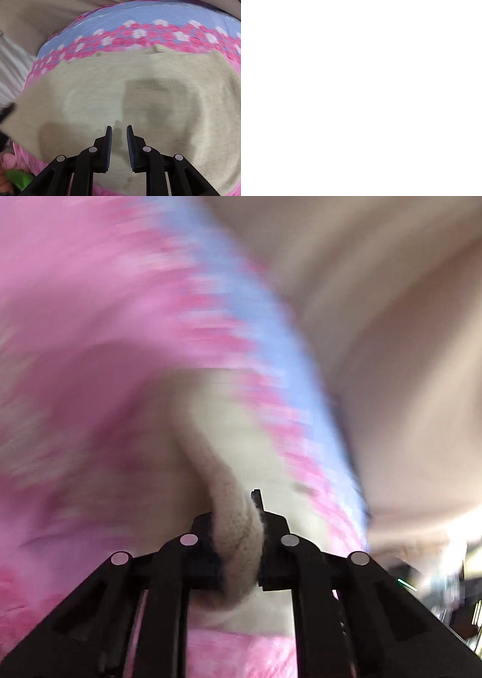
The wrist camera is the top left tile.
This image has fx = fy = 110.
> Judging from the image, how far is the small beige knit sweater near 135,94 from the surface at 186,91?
3.2 in
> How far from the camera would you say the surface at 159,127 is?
5.2 in
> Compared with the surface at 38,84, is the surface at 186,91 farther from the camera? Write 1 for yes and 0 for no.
0
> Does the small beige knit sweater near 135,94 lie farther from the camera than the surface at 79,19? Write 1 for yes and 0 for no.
0
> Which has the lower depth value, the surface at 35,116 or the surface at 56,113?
The surface at 56,113
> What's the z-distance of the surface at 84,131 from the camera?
6.1 in
